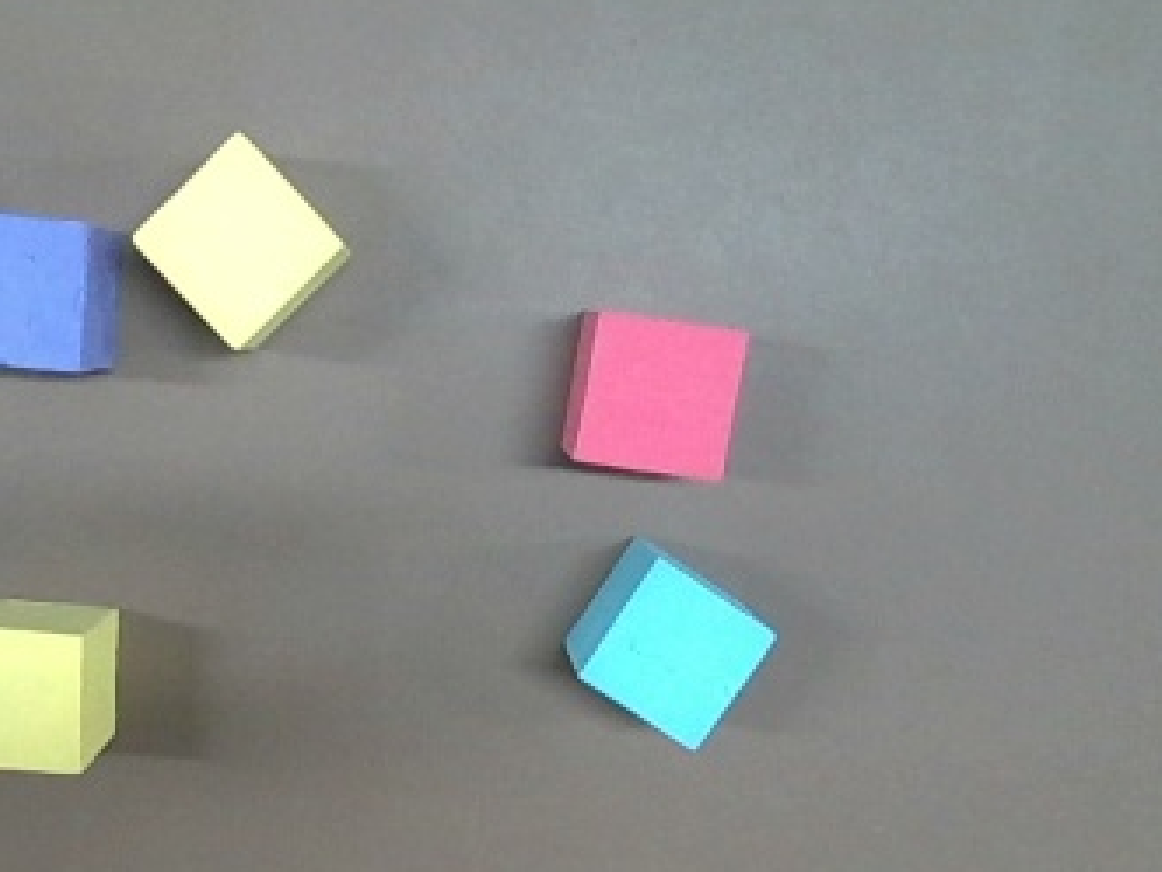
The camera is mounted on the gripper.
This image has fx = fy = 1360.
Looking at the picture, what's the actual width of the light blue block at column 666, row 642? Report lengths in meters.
0.068 m.
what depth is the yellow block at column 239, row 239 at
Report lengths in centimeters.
51.4 cm.
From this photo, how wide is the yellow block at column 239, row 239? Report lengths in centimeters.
6.3 cm.
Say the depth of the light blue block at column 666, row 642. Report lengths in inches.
21.3 in.
